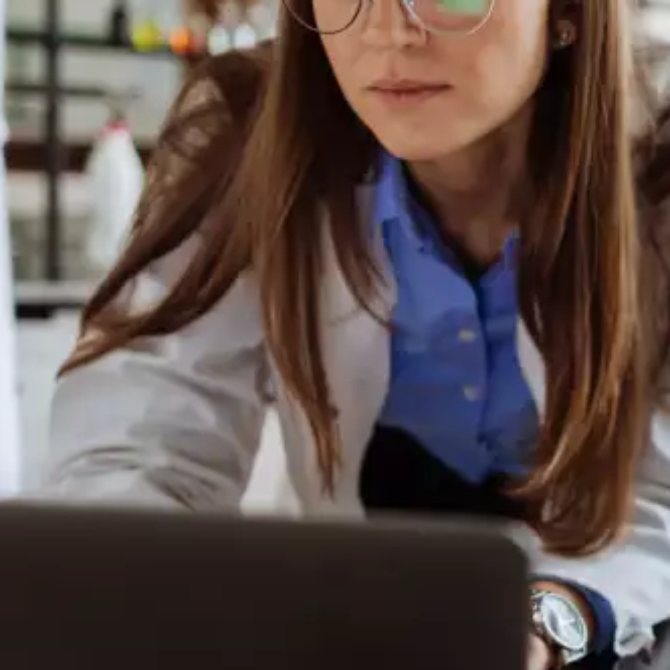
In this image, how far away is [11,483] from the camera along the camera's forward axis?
69.0 inches

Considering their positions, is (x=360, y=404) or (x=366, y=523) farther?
(x=360, y=404)

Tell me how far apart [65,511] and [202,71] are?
727 mm

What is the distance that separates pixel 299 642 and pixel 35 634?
8 centimetres

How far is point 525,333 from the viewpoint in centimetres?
104

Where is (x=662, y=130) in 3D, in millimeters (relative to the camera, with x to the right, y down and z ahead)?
(249, -155, 1073)

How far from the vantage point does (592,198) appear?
99 cm

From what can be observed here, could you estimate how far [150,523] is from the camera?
419 mm

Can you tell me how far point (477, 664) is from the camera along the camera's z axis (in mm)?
425

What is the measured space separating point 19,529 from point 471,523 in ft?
0.45

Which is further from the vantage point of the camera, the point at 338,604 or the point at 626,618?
the point at 626,618

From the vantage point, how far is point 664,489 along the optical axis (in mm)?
1004

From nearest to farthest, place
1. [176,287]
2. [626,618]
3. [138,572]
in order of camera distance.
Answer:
1. [138,572]
2. [626,618]
3. [176,287]

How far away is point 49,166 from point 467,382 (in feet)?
4.74

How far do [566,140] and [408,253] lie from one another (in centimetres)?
15

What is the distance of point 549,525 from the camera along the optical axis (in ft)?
3.22

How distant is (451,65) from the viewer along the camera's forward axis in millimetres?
881

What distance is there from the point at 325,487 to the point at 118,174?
1408 mm

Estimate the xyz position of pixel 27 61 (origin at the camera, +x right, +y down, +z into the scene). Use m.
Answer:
(-0.75, -0.67, 3.45)

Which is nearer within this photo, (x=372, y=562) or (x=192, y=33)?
(x=372, y=562)

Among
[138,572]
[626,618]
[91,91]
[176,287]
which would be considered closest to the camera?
[138,572]

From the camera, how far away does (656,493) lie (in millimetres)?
1000

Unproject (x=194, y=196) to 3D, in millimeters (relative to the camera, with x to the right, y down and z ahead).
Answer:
(-104, -102, 1043)
